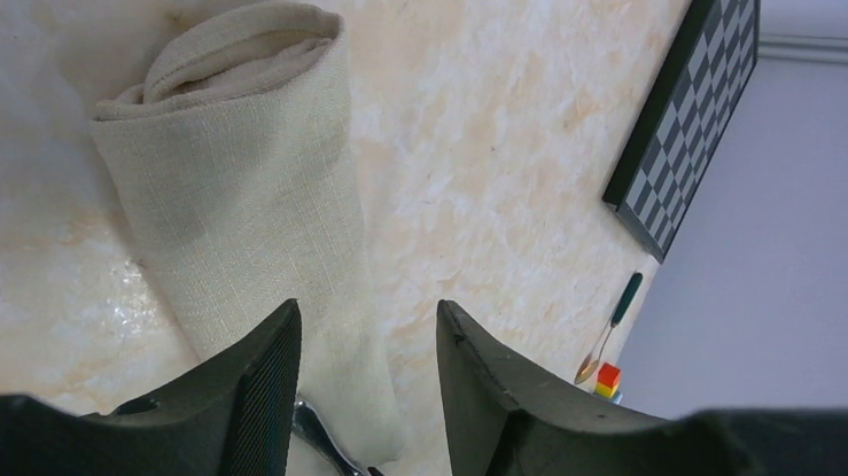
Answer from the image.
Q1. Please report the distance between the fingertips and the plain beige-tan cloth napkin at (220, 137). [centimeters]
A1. approximately 6.7 centimetres

